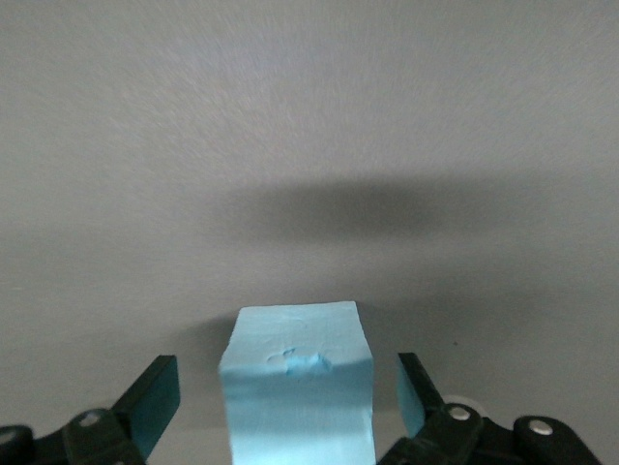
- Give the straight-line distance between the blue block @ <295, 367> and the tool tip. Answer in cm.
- 2.7 centimetres
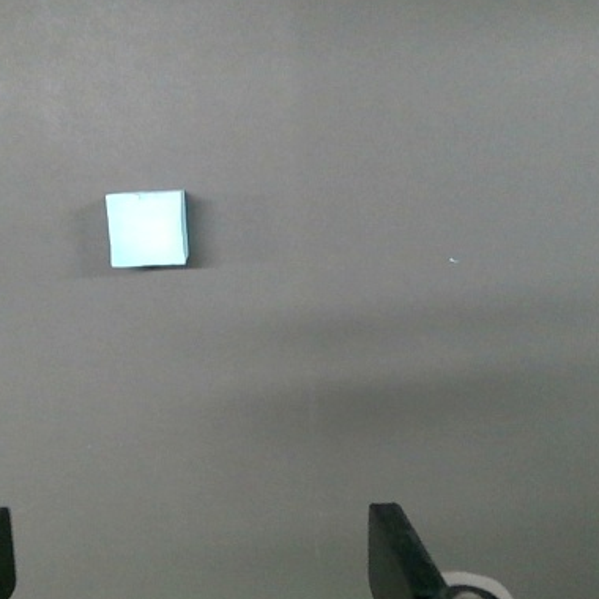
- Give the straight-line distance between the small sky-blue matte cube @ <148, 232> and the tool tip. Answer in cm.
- 36.8 centimetres
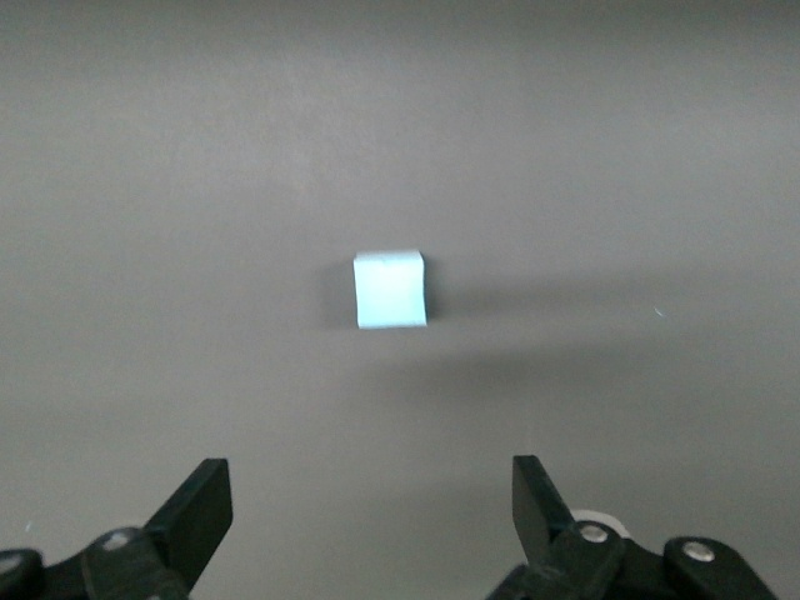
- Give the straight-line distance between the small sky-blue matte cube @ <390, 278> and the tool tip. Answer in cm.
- 28.0 centimetres
